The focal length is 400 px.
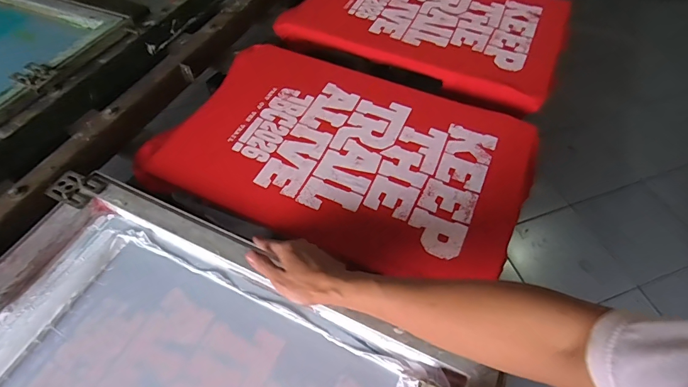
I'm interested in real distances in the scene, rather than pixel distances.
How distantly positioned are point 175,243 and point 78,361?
187 mm

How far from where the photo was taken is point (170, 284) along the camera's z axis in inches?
22.23

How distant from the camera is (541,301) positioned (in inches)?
13.77

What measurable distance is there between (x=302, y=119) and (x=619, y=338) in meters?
0.60

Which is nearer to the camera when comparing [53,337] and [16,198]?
[53,337]

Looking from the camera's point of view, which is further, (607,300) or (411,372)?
(607,300)

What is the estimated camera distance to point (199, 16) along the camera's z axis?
3.225 ft

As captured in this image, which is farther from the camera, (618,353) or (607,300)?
(607,300)

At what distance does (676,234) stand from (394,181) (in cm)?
153.5

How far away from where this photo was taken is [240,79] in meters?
0.84

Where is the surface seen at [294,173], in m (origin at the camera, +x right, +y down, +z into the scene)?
(-0.085, -0.034, 0.677)

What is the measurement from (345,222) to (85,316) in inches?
15.04

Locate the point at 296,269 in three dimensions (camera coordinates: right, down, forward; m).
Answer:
(-0.059, 0.095, 0.495)

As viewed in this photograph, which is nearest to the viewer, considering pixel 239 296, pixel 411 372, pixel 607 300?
pixel 411 372

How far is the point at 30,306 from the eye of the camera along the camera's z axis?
1.763 ft

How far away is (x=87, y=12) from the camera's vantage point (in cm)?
85.8

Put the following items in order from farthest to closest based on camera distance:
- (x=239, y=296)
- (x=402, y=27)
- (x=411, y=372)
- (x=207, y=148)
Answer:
(x=402, y=27) > (x=207, y=148) > (x=239, y=296) > (x=411, y=372)

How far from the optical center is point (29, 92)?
2.361 feet

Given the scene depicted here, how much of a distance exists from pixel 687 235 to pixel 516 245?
0.62m

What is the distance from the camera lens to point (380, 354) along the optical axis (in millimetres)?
508

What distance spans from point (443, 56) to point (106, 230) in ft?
2.43

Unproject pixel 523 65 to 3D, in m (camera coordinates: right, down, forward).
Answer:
(0.385, -0.276, 0.850)

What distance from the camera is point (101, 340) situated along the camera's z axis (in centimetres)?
51.6
